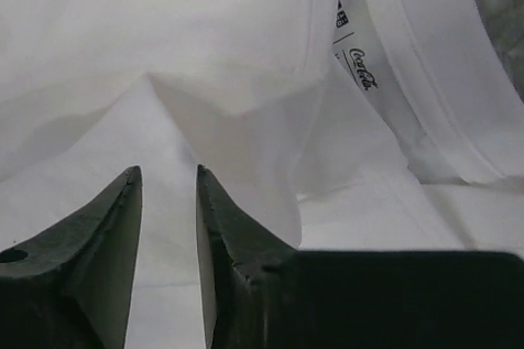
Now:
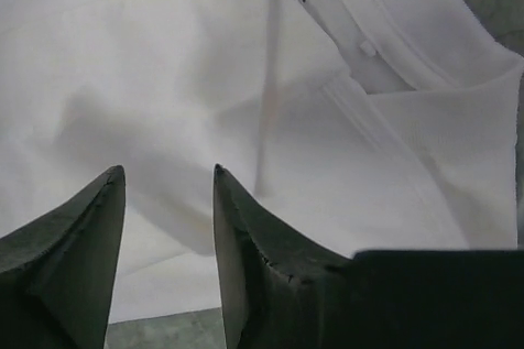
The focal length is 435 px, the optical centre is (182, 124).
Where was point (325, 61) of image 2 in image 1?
[381, 147]
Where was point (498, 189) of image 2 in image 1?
out of view
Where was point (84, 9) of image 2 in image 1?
[144, 70]
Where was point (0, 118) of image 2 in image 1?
[50, 157]
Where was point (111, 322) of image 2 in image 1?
out of view
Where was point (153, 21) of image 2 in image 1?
[212, 89]
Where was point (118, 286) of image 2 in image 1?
[153, 321]
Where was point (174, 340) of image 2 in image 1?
out of view
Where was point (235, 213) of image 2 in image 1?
on the gripper
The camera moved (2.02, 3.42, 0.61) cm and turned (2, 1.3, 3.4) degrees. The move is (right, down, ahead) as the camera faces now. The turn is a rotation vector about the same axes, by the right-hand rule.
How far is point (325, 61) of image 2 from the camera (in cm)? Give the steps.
In image 1: (381, 147)
Lens distortion: small
Without the rotation = (381, 147) rotated by (-2, -1.3, -3.4) degrees = (371, 150)
Shift in y = 150 − 61 = 89 px
Pixels from centre = 150 − 124 = 26 px
Depth = (focal length × move down − pixels from centre × move ahead) ÷ shift = (435 × 3.42 − 26 × 0.61) ÷ 89 = (1487.7 − 15.86) ÷ 89 = 1471.84 ÷ 89 = 16.5 cm
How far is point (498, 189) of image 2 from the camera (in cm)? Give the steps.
In image 1: out of view, so can't triangulate
Estimated depth ≈ 15.6 cm
